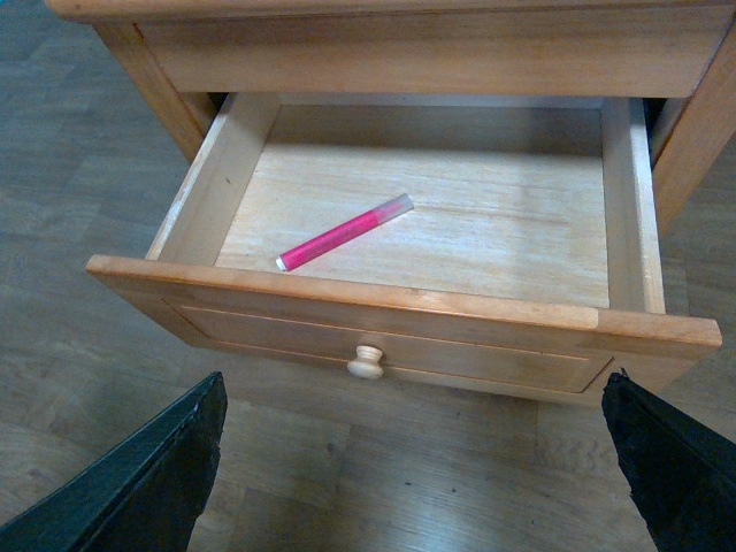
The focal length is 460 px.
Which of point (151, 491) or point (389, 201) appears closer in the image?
point (151, 491)

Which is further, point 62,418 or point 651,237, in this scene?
point 62,418

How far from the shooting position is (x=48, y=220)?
908mm

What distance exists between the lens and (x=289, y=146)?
470 millimetres

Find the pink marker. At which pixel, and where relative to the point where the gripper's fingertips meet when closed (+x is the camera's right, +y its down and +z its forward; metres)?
(343, 234), offset (-0.030, -0.064, 0.300)

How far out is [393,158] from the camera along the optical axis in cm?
44.3

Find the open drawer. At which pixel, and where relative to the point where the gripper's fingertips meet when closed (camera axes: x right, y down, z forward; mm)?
(403, 309), offset (11, -7, 153)

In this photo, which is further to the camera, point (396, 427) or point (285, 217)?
point (396, 427)

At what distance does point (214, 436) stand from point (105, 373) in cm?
74.6

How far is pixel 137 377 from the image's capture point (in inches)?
27.89

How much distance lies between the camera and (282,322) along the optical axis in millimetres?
308

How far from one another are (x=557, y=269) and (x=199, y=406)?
13.05 inches

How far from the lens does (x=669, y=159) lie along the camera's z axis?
33.1 cm

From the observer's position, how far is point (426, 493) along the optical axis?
0.562 m

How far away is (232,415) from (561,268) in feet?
1.618

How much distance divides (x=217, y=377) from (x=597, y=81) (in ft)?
0.994

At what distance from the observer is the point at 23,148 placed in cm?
103.0

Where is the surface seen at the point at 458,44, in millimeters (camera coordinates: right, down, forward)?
(57, -151, 289)

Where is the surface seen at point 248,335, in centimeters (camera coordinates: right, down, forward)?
(-9.2, 4.1, 35.1)
